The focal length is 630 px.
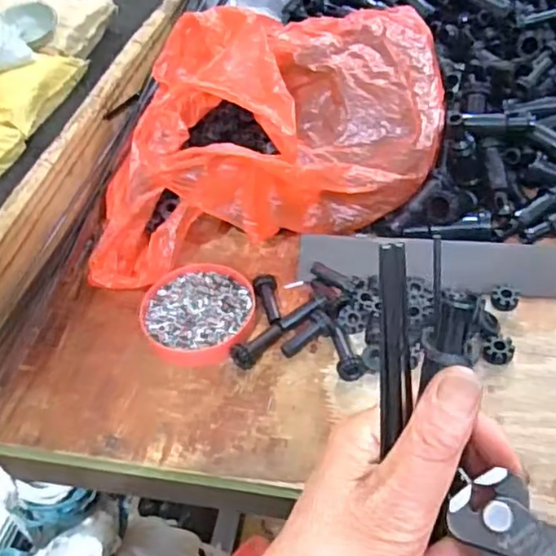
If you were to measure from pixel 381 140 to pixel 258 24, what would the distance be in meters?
0.128

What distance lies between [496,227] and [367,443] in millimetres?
294

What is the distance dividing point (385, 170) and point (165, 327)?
201 millimetres

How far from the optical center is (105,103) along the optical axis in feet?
1.746

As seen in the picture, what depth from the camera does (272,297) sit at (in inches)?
18.04

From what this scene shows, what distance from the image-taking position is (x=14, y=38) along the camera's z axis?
200.2 cm

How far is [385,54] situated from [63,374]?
35.2 centimetres

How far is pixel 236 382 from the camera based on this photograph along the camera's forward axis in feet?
1.377

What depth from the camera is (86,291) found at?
0.493 meters

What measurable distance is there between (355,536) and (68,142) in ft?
1.241

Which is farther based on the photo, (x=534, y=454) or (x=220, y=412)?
(x=220, y=412)

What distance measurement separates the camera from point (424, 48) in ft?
1.769

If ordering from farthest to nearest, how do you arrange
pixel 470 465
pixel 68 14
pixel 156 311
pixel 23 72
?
pixel 68 14, pixel 23 72, pixel 156 311, pixel 470 465

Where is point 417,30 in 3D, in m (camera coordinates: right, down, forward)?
(0.122, -0.217, 0.548)

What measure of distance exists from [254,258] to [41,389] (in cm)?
18.4

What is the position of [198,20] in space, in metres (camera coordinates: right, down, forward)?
(-0.064, -0.207, 0.506)

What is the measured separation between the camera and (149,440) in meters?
0.397

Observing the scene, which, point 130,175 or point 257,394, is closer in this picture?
point 257,394

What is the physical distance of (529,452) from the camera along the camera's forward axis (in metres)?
0.368

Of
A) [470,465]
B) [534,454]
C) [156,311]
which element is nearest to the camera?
[470,465]

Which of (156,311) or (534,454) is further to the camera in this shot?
(156,311)

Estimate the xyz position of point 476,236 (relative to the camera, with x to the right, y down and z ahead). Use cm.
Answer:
(15.1, -3.1, 47.3)

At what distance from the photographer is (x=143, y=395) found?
418mm
